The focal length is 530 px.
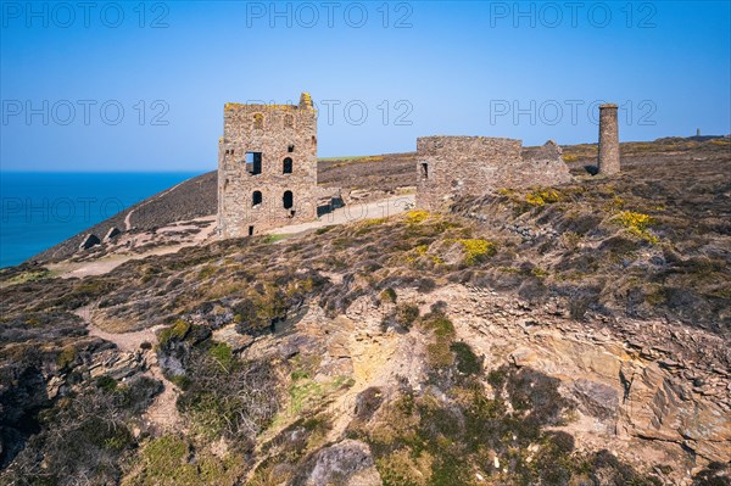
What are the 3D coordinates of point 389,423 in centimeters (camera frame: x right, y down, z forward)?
(60, 458, 1348)

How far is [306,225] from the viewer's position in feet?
122

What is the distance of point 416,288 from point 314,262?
6.22m

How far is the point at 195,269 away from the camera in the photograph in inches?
1030

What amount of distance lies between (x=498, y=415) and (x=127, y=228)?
66092mm

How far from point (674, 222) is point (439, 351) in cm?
851

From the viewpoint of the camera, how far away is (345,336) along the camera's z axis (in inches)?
690

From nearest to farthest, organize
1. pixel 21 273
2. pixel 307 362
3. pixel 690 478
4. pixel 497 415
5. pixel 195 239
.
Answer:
pixel 690 478 → pixel 497 415 → pixel 307 362 → pixel 21 273 → pixel 195 239

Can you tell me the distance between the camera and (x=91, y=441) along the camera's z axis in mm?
15031

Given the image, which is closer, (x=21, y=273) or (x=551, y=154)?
(x=551, y=154)

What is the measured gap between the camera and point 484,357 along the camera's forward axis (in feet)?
47.6

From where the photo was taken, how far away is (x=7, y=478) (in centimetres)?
1364

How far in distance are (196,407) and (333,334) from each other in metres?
4.79

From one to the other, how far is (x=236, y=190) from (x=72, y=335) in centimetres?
1873

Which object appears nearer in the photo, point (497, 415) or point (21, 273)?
point (497, 415)

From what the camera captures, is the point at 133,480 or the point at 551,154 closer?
the point at 133,480

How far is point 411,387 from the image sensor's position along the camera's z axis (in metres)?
14.4

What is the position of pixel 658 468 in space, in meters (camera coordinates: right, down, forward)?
(5.98, 4.60, 10.84)

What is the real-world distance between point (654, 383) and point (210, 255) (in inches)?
993

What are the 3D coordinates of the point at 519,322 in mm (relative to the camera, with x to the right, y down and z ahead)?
(4194, 2155, 14453)

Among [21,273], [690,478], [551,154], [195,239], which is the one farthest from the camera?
[195,239]

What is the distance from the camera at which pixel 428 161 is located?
28281 mm

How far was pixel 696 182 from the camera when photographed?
25156 mm
